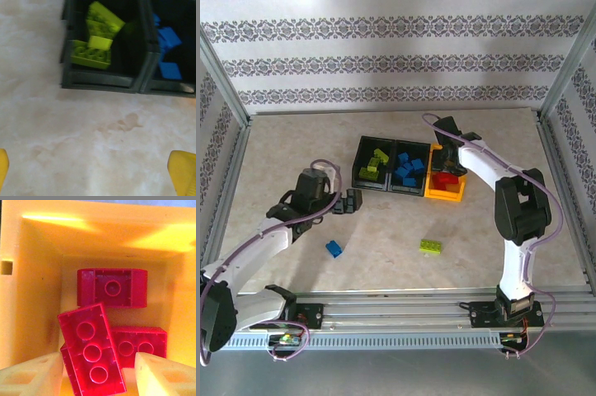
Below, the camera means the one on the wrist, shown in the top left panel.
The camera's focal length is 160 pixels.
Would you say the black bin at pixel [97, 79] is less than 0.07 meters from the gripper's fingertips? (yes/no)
no
